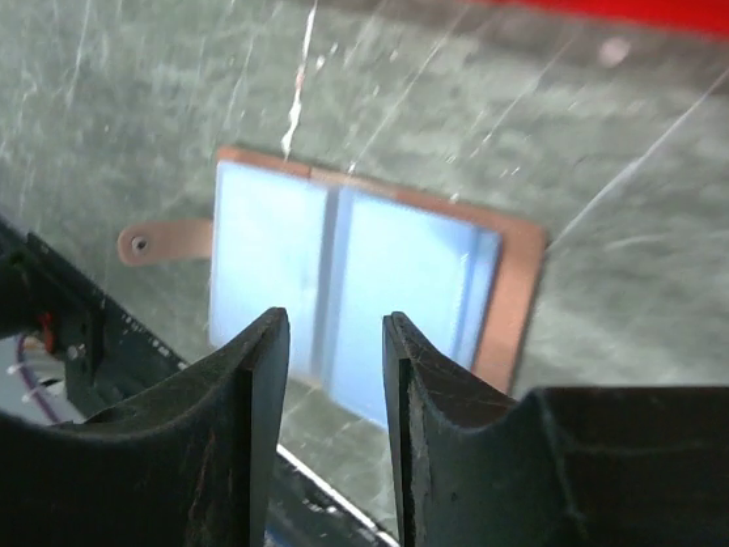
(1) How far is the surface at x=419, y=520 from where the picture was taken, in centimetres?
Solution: 8.4
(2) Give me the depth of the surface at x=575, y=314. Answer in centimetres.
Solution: 17.4
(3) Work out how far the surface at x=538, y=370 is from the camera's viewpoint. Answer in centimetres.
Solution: 18.7
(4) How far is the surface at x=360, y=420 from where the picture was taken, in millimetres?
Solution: 244
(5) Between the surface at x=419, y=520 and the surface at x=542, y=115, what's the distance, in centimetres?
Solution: 13.1
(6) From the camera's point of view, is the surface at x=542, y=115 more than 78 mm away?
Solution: yes
